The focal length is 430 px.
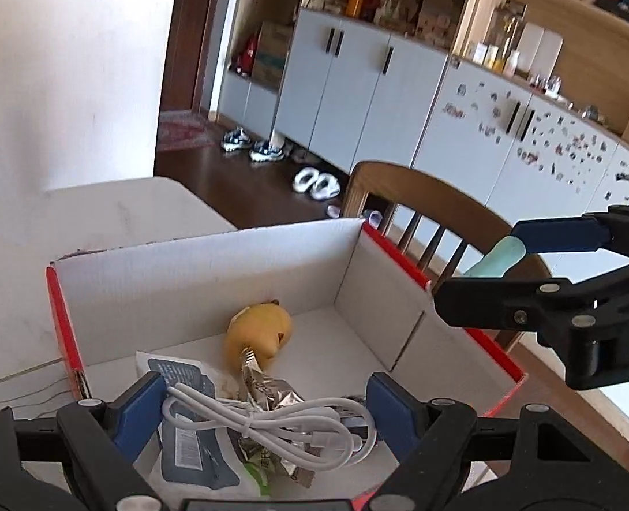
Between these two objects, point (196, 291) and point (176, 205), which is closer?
point (196, 291)

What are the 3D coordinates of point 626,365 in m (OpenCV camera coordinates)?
(0.086, 0.028, 0.091)

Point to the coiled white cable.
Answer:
[270, 425]

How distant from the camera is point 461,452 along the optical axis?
0.077 meters

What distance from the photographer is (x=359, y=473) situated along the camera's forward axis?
30.3 centimetres

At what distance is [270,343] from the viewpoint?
33.9 cm

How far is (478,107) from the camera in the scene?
1.731 metres

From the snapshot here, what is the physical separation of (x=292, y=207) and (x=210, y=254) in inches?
79.35

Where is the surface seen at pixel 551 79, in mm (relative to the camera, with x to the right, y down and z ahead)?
(1130, -821, 1678)

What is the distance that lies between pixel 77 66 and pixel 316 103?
1.617 metres

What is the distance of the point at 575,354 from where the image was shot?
0.096 metres

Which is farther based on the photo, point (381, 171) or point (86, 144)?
point (86, 144)

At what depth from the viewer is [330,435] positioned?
138mm

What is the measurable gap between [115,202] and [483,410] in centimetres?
49.2

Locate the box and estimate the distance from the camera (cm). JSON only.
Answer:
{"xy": [212, 261], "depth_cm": 33.2}

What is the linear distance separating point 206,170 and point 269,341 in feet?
7.413

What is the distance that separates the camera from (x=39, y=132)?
995 millimetres

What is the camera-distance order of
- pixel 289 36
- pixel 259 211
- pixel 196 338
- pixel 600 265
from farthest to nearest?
pixel 289 36
pixel 259 211
pixel 600 265
pixel 196 338

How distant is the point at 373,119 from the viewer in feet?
7.075
